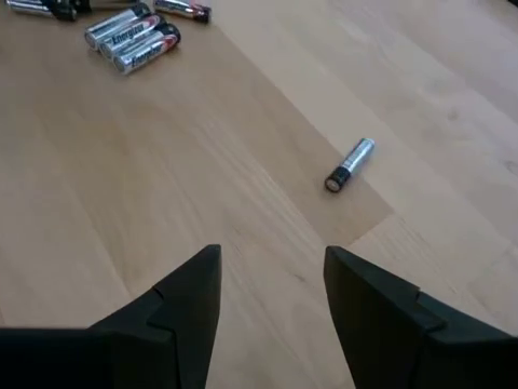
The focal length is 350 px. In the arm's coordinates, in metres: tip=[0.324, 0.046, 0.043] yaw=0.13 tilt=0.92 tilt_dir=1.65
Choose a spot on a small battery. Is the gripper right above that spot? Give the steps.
Small battery: pixel (346, 169)
Where the gripper would land: (256, 304)
Gap right in the picture ≈ 0.054 m
Gap up in the picture ≈ 0.078 m
Picture right, in the arm's axes = (cos(yaw), sin(yaw)) = (cos(0.13), sin(0.13)) = (0.992, 0.130)
Picture up, in the arm's axes = (-sin(yaw), cos(yaw)) = (-0.130, 0.992)
Move = gap right * picture right + gap up * picture up = 0.054 * (0.992, 0.130) + 0.078 * (-0.130, 0.992) = (0.043, 0.084) m
New position = tip + move = (0.324, 0.046) + (0.043, 0.084) = (0.367, 0.130) m
Length of the move = sqrt(0.043^2 + 0.084^2) = 0.094 m
Lined up (within 0.02 m)? 0.094 >= 0.02, so no
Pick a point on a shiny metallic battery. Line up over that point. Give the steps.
Shiny metallic battery: pixel (128, 37)
Where the gripper would land: (256, 304)
Gap right in the picture ≈ -0.083 m
Gap up in the picture ≈ 0.166 m
Picture right, in the arm's axes = (cos(yaw), sin(yaw)) = (cos(0.13), sin(0.13)) = (0.992, 0.130)
Picture up, in the arm's axes = (-sin(yaw), cos(yaw)) = (-0.130, 0.992)
Move = gap right * picture right + gap up * picture up = -0.083 * (0.992, 0.130) + 0.166 * (-0.130, 0.992) = (-0.104, 0.154) m
New position = tip + move = (0.324, 0.046) + (-0.104, 0.154) = (0.220, 0.200) m
Length of the move = sqrt((-0.104)^2 + 0.154^2) = 0.186 m
Lined up before the move (within 0.02 m)? 0.186 >= 0.02, so no
